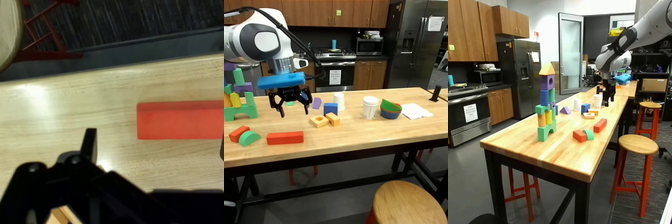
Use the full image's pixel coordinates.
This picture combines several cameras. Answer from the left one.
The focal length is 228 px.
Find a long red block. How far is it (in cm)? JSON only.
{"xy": [199, 123], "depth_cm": 26.3}
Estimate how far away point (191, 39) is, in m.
1.227
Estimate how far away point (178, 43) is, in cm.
124.2
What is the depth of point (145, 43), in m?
1.269
